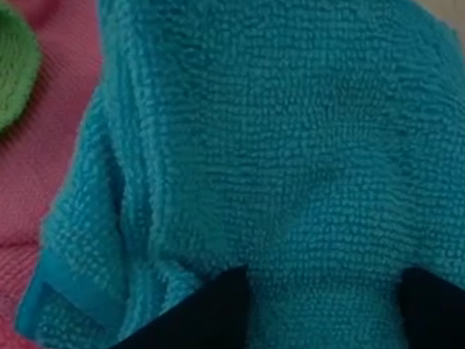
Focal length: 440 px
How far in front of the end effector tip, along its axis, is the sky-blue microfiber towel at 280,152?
14 mm.
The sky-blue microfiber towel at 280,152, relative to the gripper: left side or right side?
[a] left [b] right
[a]
